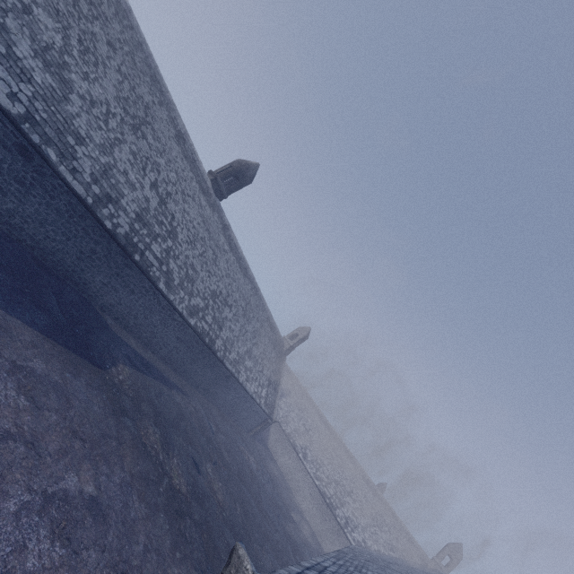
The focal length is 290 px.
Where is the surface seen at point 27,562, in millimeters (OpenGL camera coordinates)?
(-4516, -4797, -4992)

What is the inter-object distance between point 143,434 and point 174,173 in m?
13.7

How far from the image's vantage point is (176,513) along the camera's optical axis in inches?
392

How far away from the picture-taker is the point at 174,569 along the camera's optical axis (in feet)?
27.0

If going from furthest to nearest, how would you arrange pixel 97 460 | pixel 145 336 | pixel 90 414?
pixel 145 336 → pixel 90 414 → pixel 97 460

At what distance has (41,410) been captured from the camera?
23.9ft

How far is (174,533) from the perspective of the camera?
9.22 metres

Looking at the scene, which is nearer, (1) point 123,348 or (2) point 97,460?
(2) point 97,460

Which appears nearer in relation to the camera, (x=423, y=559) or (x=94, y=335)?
(x=94, y=335)

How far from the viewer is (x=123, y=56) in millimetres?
13336

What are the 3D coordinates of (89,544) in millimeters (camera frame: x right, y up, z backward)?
(-4315, -5626, -6262)

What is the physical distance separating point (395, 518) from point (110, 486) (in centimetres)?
4123

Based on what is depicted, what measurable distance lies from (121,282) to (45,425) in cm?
832

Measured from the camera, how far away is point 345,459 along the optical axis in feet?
134

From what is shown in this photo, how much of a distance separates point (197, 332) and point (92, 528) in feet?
40.8

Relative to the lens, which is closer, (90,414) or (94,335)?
(90,414)

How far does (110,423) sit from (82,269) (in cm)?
713

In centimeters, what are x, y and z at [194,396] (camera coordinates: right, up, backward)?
(-666, -788, -2058)

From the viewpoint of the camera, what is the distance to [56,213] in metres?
11.3

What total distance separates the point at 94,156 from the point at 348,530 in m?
41.0

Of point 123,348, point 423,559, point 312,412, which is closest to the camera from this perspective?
point 123,348

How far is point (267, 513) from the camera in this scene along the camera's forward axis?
20.0 metres

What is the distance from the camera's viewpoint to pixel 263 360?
29.8m
